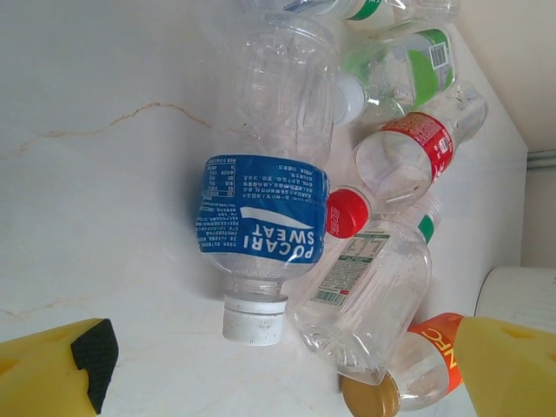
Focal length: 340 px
If the blue-labelled bottle at (263, 208) were pushed straight toward the green-labelled bottle at (426, 61), which way would it move from the camera's view, right or left? Return JSON.
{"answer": "right"}
To drag a cursor across this photo from the blue-labelled bottle at (263, 208) to the green-labelled bottle at (426, 61), which way would you move the mouse, right or left? Return JSON.
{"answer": "right"}
In a depth image where larger numbers mean farther from the camera, which would have the smaller value, the blue-labelled bottle at (263, 208) or the orange-labelled bottle at (434, 352)? Return JSON.
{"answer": "the blue-labelled bottle"}
If the red-labelled bottle at (421, 139) were shoved to the left across the picture, would it head toward the middle or the edge? Return JSON.
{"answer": "the middle"}
To bring the camera into contact with one of the blue-labelled bottle at (263, 208) or the red-labelled bottle at (421, 139), which needs less travel? Return JSON.
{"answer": "the blue-labelled bottle"}
